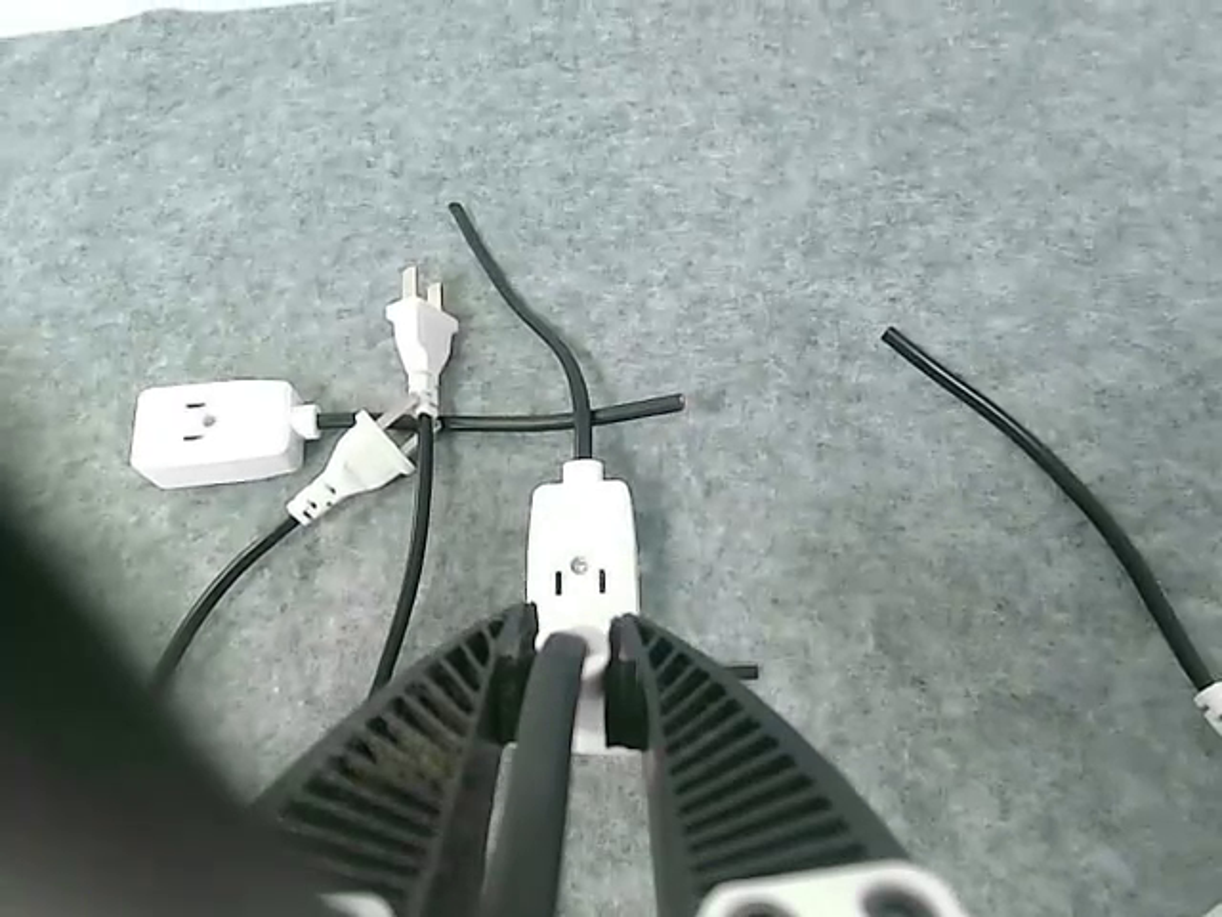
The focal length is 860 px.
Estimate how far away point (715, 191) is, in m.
0.304
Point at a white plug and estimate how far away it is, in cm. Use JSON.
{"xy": [214, 430], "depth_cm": 27.5}
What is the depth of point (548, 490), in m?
0.245
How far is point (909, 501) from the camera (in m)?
0.247
